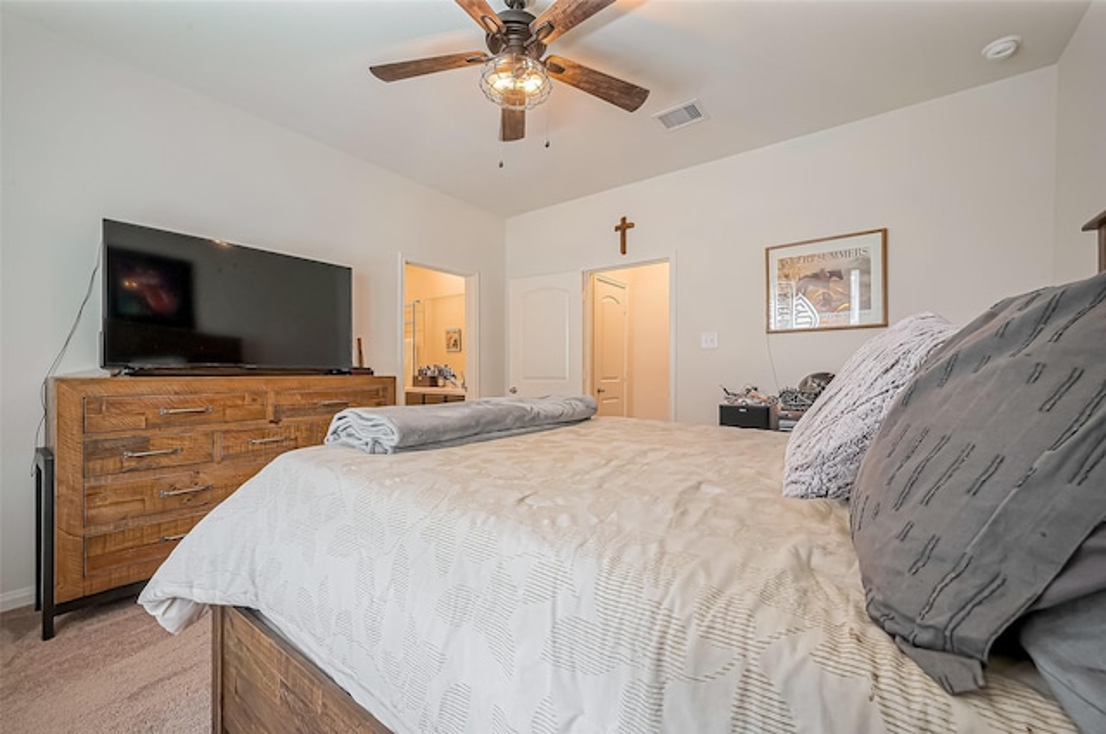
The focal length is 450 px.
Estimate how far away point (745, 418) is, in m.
2.957
